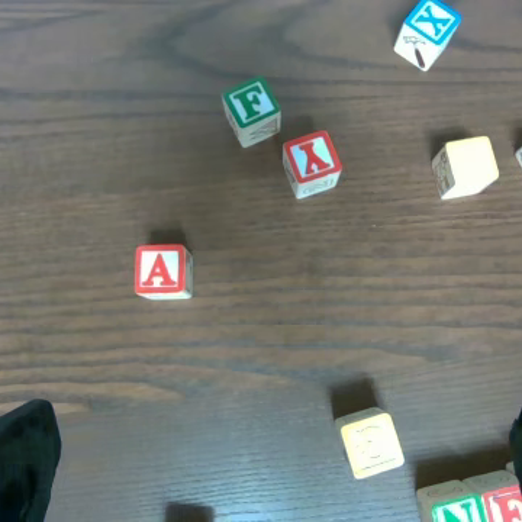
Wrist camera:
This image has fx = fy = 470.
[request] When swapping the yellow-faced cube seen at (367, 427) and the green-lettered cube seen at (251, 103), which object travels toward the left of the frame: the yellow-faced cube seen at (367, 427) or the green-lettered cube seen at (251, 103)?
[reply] The yellow-faced cube
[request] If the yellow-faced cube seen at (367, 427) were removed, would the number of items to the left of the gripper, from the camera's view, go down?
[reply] No
